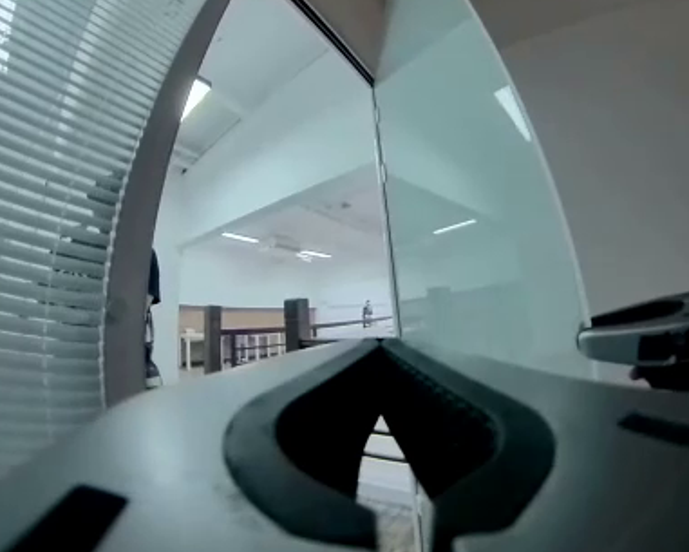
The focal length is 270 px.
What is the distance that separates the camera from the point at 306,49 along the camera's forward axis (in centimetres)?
210.7

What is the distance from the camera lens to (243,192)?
2.687m

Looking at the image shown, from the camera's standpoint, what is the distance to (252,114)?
278.3cm

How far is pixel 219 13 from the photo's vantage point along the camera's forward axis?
45.3cm

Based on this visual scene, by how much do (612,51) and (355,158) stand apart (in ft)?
5.770

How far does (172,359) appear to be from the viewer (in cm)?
353.3

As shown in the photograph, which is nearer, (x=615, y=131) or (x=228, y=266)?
(x=615, y=131)

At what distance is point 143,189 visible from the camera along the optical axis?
0.381 meters

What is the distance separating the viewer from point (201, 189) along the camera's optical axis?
3.296 m

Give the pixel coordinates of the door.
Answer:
(467, 194)

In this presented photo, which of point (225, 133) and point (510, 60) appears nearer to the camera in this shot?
point (510, 60)

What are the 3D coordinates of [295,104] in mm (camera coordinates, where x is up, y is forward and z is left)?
(1660, 2332, 532)

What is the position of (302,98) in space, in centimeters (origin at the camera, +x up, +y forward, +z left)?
(168.7, 227.5, 45.4)

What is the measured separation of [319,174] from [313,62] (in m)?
1.391

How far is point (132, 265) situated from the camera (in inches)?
14.60

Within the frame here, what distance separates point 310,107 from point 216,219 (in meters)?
1.649

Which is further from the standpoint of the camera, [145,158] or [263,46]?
[263,46]

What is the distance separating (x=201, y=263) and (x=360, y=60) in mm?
3555
